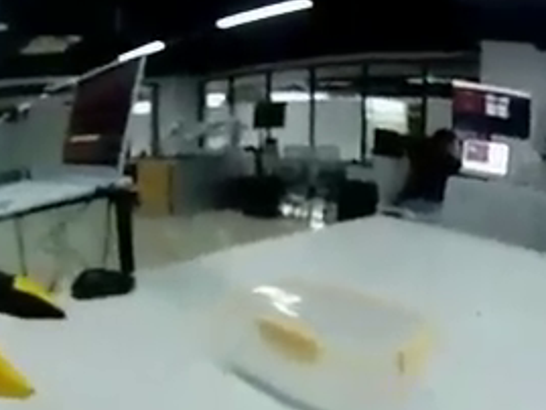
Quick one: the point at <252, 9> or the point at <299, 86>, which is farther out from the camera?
The point at <299, 86>.
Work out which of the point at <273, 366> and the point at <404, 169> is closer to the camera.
The point at <273, 366>.
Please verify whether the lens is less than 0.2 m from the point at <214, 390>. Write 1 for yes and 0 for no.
0
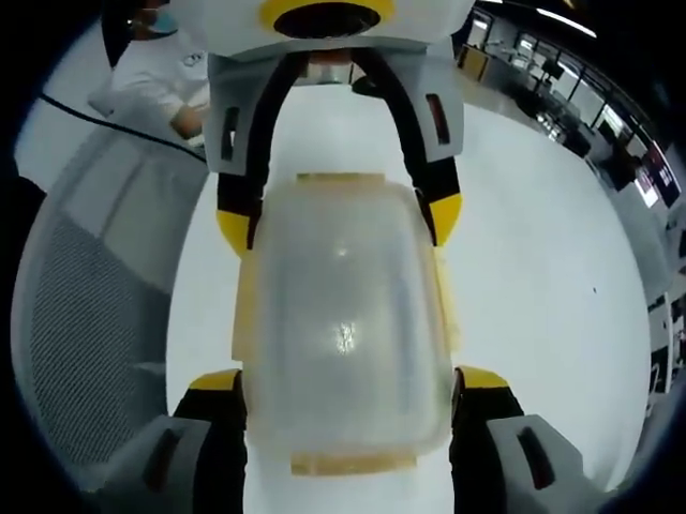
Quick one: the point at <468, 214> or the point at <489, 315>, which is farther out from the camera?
The point at <468, 214>.
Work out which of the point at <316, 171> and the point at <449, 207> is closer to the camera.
The point at <449, 207>.
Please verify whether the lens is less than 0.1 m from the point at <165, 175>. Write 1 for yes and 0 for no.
0
